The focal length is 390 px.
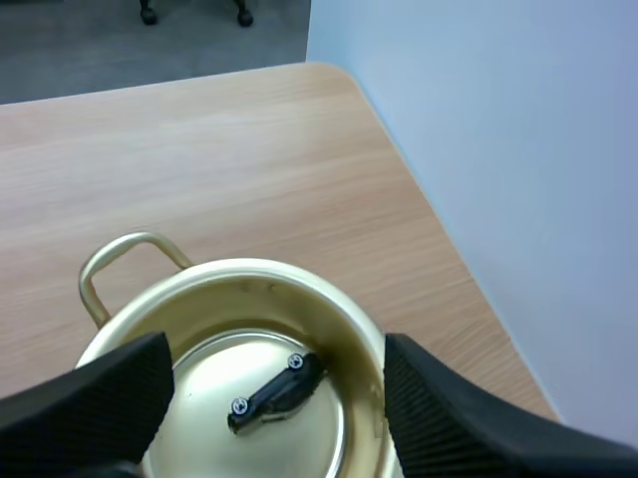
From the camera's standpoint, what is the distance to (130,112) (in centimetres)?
36.7

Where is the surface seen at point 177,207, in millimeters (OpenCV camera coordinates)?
(-119, -29, 319)

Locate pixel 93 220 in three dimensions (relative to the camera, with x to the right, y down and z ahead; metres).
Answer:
(-0.181, -0.018, 0.305)

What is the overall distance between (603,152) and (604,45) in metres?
0.049

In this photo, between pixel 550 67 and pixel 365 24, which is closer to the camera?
pixel 550 67

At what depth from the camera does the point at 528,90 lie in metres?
0.219

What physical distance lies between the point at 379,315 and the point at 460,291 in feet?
0.233

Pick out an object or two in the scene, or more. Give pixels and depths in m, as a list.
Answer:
- pot (300, 284): 0.224 m
- small black car (271, 395): 0.230 m

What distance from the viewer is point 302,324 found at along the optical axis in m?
0.245

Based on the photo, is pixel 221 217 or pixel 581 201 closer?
pixel 581 201

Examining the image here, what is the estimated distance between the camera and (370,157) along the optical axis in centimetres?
37.1

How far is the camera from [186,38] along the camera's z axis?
1.396m

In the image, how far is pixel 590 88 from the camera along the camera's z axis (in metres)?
0.186

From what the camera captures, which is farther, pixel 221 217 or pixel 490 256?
pixel 221 217

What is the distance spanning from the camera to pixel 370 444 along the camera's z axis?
0.633ft

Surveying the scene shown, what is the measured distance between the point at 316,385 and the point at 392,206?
0.172 meters

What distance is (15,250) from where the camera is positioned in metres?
0.285

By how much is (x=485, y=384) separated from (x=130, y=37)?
159.6cm
